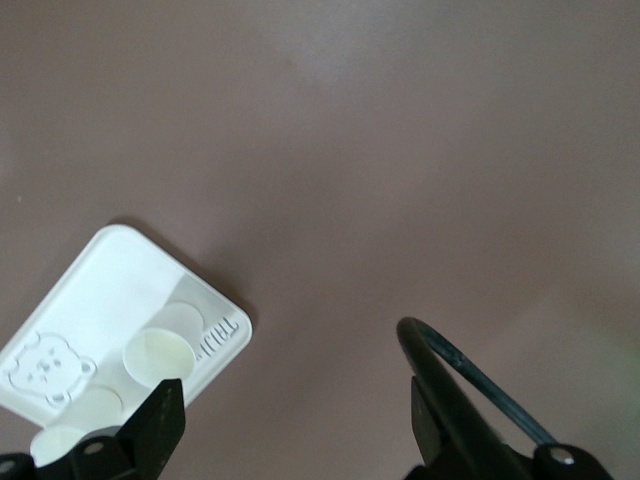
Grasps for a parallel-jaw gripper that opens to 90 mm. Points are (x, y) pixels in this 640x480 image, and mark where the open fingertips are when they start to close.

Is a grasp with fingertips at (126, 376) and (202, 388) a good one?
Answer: No

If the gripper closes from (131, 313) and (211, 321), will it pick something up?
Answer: No

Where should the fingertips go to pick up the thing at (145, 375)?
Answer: [[130, 325], [204, 359]]

